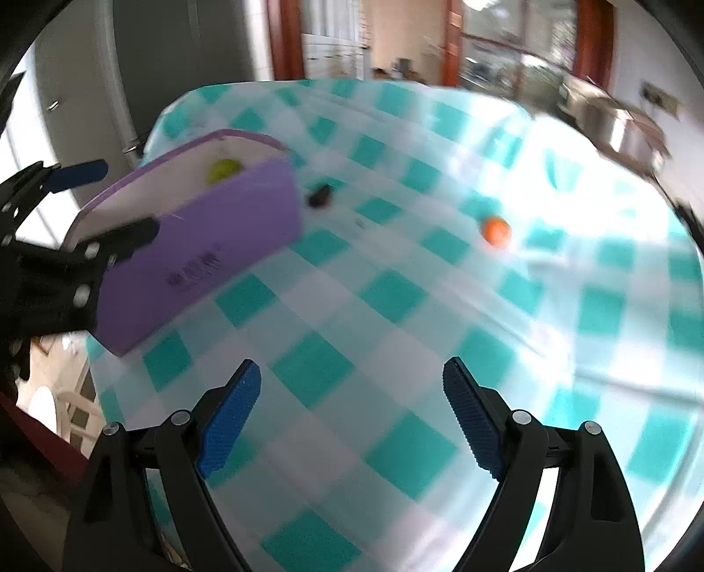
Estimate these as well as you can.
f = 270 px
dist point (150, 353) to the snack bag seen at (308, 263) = Can't see any snack bag.
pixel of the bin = (198, 260)
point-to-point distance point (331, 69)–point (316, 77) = 39.8 cm.
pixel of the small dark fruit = (320, 196)
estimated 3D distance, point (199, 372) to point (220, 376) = 2.6 cm.
